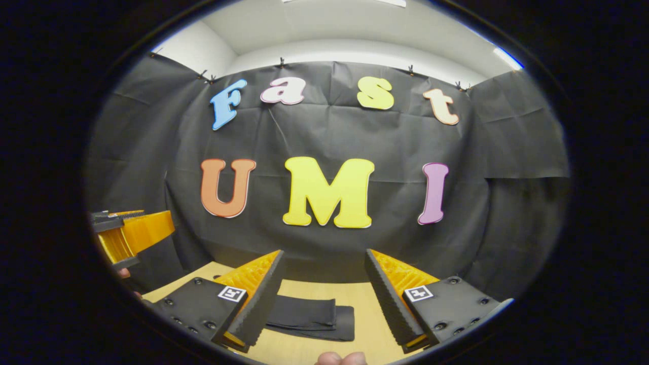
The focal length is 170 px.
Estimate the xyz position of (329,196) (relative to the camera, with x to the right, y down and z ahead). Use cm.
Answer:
(1.3, 3.4, 50.5)

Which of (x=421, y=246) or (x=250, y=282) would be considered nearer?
(x=250, y=282)

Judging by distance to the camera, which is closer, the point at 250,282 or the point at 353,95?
the point at 250,282

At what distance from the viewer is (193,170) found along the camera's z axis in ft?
1.720

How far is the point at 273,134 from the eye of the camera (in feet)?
1.744

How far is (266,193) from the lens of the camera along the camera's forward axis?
0.521 metres

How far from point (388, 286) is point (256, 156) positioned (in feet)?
1.863

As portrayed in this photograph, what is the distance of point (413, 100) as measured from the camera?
0.553 metres

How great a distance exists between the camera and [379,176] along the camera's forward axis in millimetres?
514

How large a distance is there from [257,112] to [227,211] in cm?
44.2

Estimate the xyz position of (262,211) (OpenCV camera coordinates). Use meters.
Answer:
(-0.213, 0.096, 0.517)

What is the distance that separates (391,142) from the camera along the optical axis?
0.532 metres

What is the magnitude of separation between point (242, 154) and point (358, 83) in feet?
1.872

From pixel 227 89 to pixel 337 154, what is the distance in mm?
662

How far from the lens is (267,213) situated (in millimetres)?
517

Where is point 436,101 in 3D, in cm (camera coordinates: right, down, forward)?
(52.3, -45.8, 53.6)

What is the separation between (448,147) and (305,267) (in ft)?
2.550

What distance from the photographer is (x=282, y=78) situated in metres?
0.550

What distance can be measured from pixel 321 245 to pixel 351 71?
80.6 centimetres

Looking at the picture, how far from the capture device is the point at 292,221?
504mm

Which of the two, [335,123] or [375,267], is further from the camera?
[335,123]
